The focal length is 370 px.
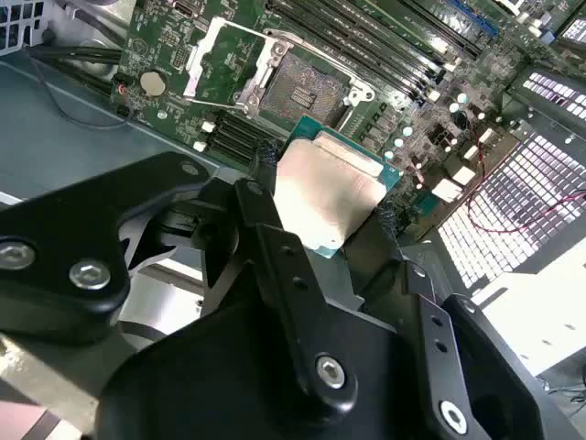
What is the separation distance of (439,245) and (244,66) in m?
0.226

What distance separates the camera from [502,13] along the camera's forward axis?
0.227m

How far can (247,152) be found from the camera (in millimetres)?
332

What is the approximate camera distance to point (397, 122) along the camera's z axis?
314 mm

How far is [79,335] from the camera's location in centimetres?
6.0

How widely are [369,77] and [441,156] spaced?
0.101m

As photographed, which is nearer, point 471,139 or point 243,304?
point 243,304

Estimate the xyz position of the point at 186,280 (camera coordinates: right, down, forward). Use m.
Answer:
(-0.064, 0.037, 0.220)

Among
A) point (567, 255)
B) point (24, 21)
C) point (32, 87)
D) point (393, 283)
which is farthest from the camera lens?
point (32, 87)

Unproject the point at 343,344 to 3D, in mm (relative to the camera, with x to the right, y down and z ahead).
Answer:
(10, 24, 69)

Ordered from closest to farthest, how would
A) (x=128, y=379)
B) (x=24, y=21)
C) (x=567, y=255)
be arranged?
(x=128, y=379) < (x=567, y=255) < (x=24, y=21)

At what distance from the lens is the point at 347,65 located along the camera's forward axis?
11.30 inches

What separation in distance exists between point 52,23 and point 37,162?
143 millimetres

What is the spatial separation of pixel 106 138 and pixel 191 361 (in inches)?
10.65

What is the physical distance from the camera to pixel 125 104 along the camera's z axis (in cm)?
31.0

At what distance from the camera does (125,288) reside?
63mm

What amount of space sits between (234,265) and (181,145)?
0.263 meters

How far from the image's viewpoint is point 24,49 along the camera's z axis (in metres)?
0.273

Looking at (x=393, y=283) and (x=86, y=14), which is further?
(x=86, y=14)

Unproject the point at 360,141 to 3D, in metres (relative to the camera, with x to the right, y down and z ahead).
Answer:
(0.061, -0.068, 0.324)

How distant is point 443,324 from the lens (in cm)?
9.3

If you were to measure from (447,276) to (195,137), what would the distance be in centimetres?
24.7

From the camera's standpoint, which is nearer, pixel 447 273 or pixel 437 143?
pixel 447 273
